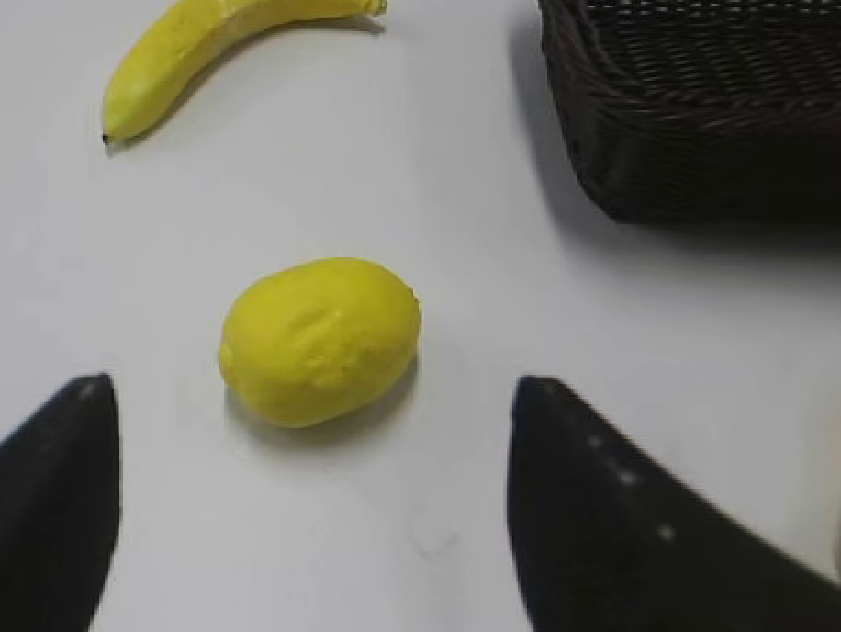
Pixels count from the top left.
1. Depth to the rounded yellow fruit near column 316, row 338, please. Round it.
The rounded yellow fruit near column 316, row 338 sits 33cm from the camera.
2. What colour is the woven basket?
Dark brown or black
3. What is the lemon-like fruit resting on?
A white surface
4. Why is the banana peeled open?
It isn't; the banana is unpeeled.
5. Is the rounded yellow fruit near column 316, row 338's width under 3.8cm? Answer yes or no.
no
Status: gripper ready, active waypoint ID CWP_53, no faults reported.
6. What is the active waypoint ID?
CWP_53
